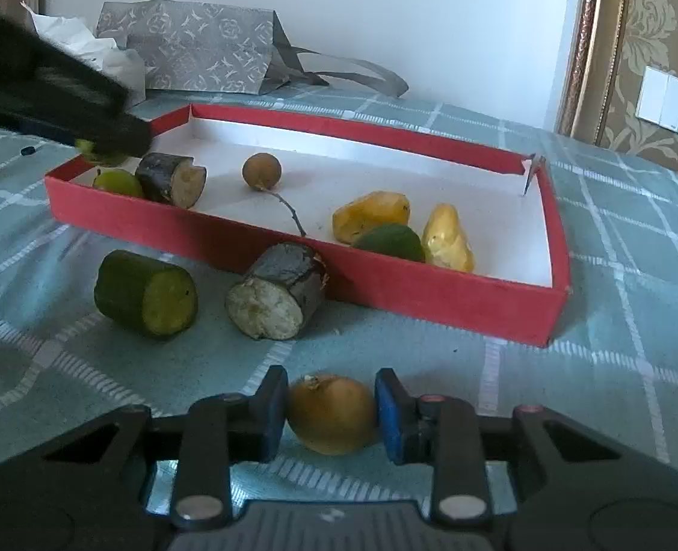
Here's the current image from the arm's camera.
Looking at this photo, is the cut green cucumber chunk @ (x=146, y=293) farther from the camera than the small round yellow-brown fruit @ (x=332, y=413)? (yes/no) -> Yes.
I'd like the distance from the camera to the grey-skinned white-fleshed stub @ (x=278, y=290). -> From where the picture was taken, the grey-skinned white-fleshed stub @ (x=278, y=290) is about 0.182 meters away.
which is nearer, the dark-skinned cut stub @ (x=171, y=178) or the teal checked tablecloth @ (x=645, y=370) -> Between the dark-skinned cut stub @ (x=171, y=178) and the teal checked tablecloth @ (x=645, y=370), the one that comes first in depth is the teal checked tablecloth.
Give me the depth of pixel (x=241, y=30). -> Pixel (x=241, y=30) is at a depth of 0.515 meters.
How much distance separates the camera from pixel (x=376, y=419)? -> From the viewpoint of this photo, pixel (x=376, y=419) is 0.131 meters away.
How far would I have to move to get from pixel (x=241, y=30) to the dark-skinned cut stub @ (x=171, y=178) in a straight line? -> The distance separating pixel (x=241, y=30) and the dark-skinned cut stub @ (x=171, y=178) is roughly 0.366 meters.
